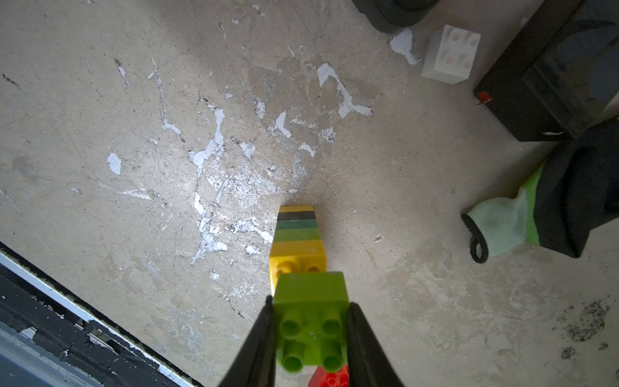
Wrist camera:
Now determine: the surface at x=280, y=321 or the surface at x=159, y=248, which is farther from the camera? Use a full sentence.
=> Ranking the surface at x=280, y=321 and the surface at x=159, y=248 by depth, the farther comes out as the surface at x=159, y=248.
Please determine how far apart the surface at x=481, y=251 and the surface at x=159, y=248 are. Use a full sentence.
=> From the surface at x=481, y=251 to the surface at x=159, y=248 it is 0.323 m.
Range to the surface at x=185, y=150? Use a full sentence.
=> Looking through the camera, the surface at x=185, y=150 is about 0.195 m away.
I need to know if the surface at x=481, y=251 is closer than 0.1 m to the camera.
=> Nope
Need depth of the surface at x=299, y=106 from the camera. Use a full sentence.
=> In this image, the depth of the surface at x=299, y=106 is roughly 0.194 m.
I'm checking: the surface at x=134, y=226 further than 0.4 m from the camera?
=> Nope
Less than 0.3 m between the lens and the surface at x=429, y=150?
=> Yep
